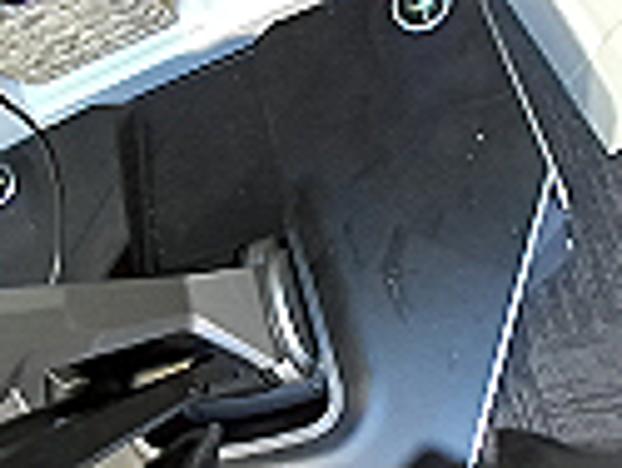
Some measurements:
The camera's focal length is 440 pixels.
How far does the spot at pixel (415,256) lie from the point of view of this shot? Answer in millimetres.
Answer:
~391 mm
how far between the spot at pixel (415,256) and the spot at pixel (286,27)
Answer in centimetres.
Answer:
~28.3 cm
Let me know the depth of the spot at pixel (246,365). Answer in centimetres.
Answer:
~29.9 cm
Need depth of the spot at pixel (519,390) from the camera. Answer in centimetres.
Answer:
~62.3 cm
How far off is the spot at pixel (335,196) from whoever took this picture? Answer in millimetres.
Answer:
~421 mm
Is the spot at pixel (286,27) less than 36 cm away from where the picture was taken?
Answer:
no
